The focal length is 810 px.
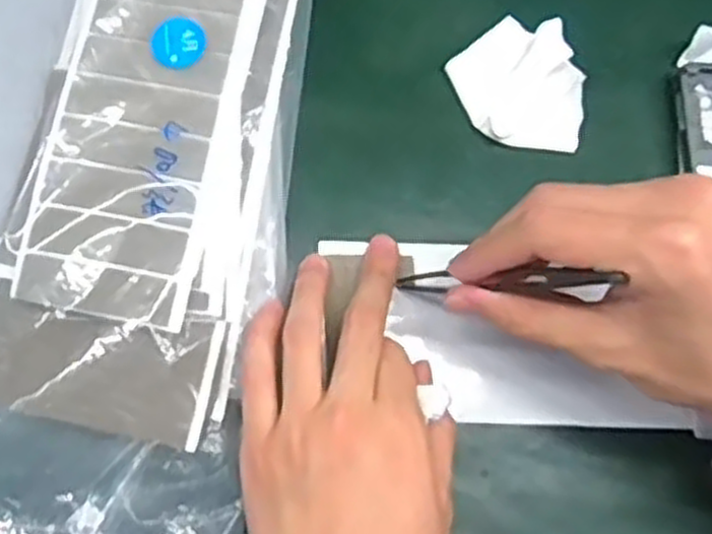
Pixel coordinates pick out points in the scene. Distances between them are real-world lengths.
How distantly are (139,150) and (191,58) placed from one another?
5.2 cm

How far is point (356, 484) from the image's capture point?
0.31 meters

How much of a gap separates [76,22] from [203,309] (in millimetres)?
156

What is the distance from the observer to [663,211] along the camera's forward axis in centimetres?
29.7

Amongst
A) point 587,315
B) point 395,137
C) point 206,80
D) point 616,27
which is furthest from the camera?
point 616,27

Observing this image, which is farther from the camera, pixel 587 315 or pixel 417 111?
pixel 417 111

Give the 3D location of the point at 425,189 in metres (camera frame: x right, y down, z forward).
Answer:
(0.031, -0.039, 0.403)

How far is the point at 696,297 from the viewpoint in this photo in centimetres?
29.1

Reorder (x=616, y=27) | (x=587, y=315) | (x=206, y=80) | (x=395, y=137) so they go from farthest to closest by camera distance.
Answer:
(x=616, y=27) → (x=395, y=137) → (x=206, y=80) → (x=587, y=315)

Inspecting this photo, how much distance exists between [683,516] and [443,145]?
7.39 inches

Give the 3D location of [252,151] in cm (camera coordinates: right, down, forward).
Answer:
(-4.9, -5.4, 37.1)

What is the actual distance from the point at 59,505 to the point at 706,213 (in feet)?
0.85

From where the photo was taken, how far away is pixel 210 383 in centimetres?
34.3

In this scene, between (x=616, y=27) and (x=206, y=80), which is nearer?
(x=206, y=80)

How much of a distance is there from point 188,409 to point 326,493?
66 millimetres

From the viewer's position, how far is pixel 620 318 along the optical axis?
31.7 centimetres

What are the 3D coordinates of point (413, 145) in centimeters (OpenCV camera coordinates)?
(2.7, -6.0, 40.5)

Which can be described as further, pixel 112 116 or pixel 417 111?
pixel 417 111

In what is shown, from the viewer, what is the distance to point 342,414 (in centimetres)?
32.2

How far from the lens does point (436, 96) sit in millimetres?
412

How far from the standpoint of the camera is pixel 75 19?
373mm

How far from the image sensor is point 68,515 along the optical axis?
32.1 cm

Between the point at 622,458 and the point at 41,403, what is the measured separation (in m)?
0.25
